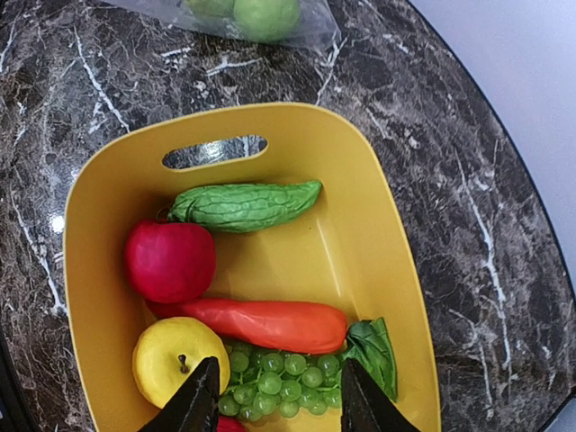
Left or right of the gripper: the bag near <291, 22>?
That's right.
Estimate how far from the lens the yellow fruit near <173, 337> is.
Close to 19.3 centimetres.
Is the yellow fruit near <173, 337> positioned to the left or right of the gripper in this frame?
Easy: left.
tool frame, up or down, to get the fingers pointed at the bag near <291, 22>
To aim directly at the bag near <291, 22>, the end effector must shift, in its own frame, up.
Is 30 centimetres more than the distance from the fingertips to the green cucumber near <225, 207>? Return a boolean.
True
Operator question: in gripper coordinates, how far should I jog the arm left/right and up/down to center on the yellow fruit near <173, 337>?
Move the gripper 7.4 centimetres left and 7.2 centimetres down.
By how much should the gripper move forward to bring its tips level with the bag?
31.2 centimetres forward.
